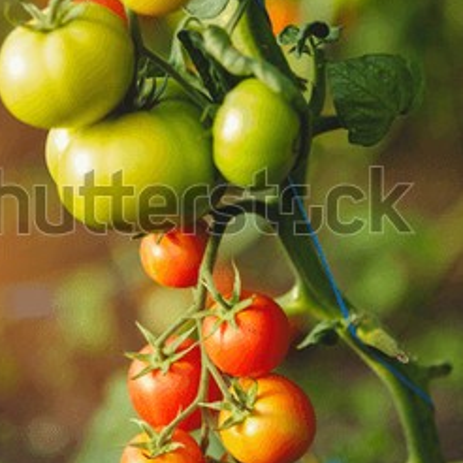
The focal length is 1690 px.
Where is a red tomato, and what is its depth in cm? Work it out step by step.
Pixel: (270, 424)
Edge pixels: (238, 458), (302, 390)
Apparent size = √((302 - 238)² + (458 - 390)²) = 93 px
Real size ≈ 4.1 cm
Depth = focal length × real size / apparent size = 1690 × 4.1 / 93 = 74.5 cm
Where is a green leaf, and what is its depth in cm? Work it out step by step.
Pixel: (373, 95)
Edge pixels: (339, 121), (409, 64)
Apparent size = √((409 - 339)² + (121 - 64)²) = 90 px
Real size ≈ 4.0 cm
Depth = focal length × real size / apparent size = 1690 × 4.0 / 90 = 75.1 cm
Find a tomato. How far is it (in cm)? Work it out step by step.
Pixel: (134, 168)
Edge pixels: (53, 177), (211, 162)
Apparent size = √((211 - 53)² + (177 - 162)²) = 159 px
Real size ≈ 6.4 cm
Depth = focal length × real size / apparent size = 1690 × 6.4 / 159 = 68.0 cm
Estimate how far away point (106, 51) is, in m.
0.66
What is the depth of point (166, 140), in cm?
67.9
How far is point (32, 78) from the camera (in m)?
0.65
